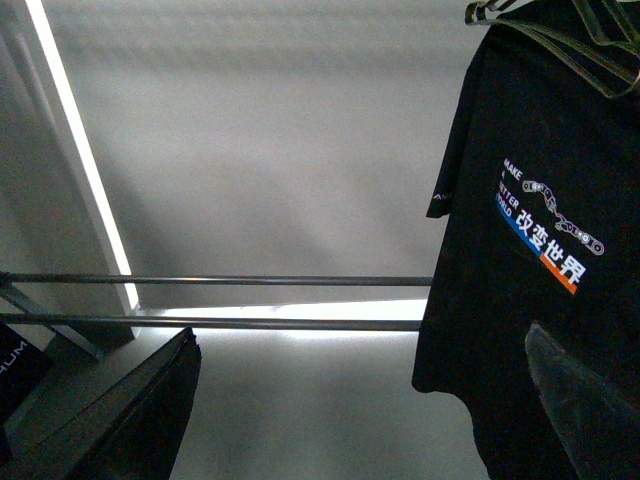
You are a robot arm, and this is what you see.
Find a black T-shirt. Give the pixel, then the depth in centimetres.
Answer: <520, 150>, 54.0 cm
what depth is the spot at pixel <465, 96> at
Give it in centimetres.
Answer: 61.3 cm
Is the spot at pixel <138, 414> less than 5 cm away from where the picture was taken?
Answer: no
